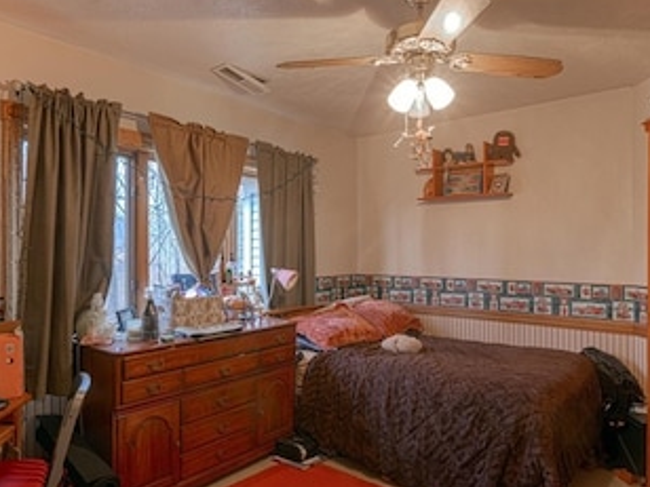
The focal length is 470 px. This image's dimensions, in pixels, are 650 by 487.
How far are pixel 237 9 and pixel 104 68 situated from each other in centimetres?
101

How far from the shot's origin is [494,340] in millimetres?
3935

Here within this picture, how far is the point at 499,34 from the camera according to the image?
8.30ft

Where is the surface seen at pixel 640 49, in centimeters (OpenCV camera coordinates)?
(179, -110, 277)

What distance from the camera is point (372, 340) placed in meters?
3.43

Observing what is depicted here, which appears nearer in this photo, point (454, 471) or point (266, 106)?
point (454, 471)

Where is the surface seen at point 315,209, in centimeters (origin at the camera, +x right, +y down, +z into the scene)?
(-10, -29, 424)

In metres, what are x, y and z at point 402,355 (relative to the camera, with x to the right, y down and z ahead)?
(0.49, 0.74, 3.06)

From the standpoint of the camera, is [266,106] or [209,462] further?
[266,106]

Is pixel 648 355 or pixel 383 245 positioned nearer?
pixel 648 355

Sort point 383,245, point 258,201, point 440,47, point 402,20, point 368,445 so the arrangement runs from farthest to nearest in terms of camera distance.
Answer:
point 383,245
point 258,201
point 368,445
point 402,20
point 440,47

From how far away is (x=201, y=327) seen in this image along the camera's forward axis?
2.81 m

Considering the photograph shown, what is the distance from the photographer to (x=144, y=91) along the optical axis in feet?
9.65

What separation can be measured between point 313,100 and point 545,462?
9.05ft

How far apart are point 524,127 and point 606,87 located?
1.98ft

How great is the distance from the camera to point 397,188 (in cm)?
448

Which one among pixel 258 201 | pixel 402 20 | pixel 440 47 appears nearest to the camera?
pixel 440 47

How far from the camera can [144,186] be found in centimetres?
298

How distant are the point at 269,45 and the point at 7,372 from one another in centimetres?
206

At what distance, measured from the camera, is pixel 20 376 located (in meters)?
2.01

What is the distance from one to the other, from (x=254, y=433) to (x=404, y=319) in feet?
5.05

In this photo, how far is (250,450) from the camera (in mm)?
2840

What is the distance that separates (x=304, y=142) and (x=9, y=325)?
2674 mm
